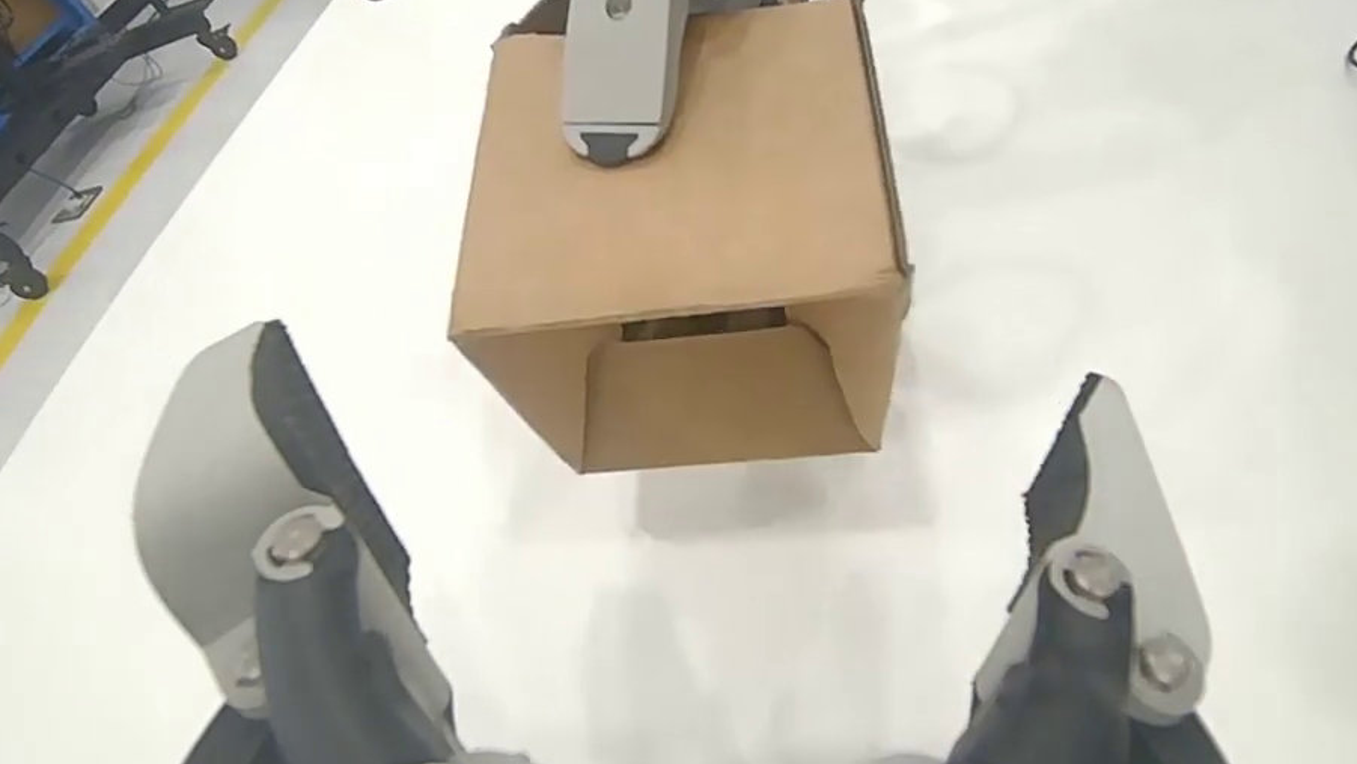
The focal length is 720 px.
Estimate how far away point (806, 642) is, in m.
0.20
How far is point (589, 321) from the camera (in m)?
0.12
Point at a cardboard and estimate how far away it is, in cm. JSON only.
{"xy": [710, 300], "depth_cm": 12.0}
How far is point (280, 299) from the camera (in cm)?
34.4
